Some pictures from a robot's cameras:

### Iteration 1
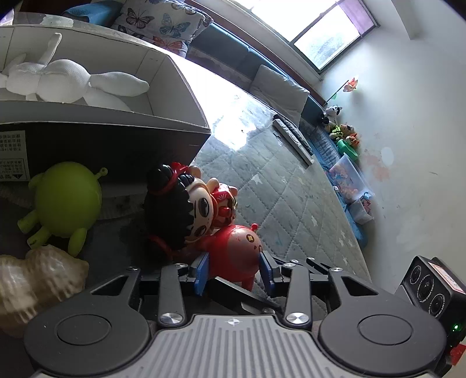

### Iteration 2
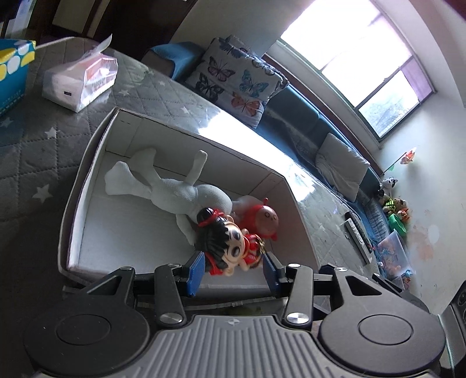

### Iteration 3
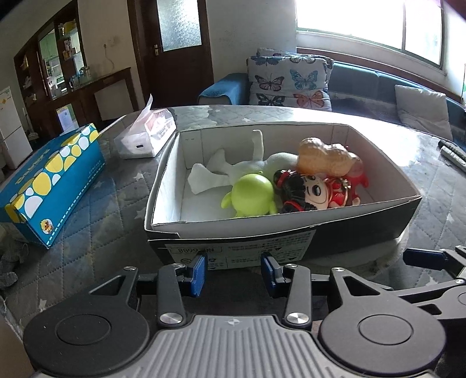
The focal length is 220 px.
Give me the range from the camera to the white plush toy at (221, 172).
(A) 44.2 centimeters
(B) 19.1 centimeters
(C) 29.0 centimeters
C
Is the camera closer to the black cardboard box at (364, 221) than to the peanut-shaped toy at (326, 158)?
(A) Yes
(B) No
A
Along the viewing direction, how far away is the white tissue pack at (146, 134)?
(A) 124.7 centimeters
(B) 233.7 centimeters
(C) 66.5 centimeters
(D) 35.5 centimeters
D
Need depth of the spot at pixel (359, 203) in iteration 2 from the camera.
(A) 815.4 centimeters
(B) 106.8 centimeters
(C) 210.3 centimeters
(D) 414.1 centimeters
C
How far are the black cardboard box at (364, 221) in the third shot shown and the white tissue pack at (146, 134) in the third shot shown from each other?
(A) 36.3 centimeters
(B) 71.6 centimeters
A
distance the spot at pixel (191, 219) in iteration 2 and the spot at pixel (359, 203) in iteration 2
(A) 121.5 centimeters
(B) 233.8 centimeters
B
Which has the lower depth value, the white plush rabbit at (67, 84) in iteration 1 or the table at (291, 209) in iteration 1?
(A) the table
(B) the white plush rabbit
B
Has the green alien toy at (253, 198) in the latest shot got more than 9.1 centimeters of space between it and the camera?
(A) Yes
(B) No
A
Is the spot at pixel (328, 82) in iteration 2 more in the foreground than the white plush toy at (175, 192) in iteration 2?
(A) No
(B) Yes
A
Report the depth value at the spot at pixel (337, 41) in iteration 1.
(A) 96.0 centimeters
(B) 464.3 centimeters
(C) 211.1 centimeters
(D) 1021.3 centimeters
C
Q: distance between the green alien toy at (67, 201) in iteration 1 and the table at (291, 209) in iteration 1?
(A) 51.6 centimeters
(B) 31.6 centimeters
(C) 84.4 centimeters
B
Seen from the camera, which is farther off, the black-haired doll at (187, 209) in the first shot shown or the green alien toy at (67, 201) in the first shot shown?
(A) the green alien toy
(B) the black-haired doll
B
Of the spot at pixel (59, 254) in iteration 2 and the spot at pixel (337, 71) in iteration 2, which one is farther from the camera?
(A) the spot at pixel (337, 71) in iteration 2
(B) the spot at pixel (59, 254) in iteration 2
A
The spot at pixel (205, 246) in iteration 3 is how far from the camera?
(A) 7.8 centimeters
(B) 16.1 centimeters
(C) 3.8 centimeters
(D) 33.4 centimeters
B
